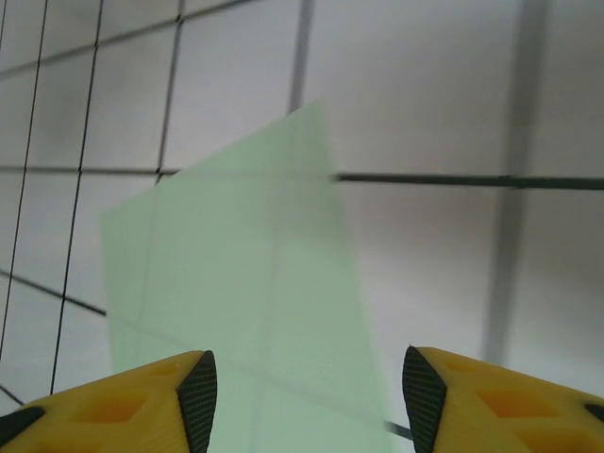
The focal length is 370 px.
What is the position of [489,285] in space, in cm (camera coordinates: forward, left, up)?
(13.3, -6.7, -2.0)

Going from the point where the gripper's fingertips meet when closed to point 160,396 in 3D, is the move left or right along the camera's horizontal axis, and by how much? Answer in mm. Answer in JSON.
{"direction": "left", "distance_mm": 28}

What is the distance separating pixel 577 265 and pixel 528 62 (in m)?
0.073

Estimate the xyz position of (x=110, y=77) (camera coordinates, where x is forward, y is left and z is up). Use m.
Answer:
(0.278, 0.143, 0.115)

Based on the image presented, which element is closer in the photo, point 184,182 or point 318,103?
point 318,103

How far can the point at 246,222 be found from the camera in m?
0.196

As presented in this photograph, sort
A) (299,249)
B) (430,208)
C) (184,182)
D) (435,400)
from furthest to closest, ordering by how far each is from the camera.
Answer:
(184,182), (299,249), (430,208), (435,400)

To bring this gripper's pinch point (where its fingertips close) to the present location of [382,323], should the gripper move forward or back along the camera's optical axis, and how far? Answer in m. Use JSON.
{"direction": "forward", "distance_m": 0.060}

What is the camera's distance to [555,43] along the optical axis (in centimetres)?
12.7

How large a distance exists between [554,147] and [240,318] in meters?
0.155

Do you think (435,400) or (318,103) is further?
(318,103)

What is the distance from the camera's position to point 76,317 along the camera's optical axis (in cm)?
28.0

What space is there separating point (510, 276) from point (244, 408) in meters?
0.139

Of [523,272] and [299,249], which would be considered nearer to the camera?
[523,272]

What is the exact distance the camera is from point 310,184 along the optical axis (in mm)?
177

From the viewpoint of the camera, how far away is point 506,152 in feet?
0.437

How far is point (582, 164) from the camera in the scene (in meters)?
0.121

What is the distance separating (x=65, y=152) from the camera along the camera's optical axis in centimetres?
30.7

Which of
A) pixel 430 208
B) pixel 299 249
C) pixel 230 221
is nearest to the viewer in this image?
pixel 430 208

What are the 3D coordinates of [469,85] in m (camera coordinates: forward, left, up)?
(0.142, -0.064, 0.056)

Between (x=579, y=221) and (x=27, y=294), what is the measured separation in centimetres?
39.4

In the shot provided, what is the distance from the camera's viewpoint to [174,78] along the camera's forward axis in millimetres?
237

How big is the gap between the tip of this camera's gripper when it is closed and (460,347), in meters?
0.072

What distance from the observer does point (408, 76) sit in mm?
155

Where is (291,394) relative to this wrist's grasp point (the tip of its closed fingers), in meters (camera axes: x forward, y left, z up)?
(0.081, 0.007, -0.042)

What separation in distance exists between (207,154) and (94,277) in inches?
5.34

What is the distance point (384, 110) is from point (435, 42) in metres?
0.032
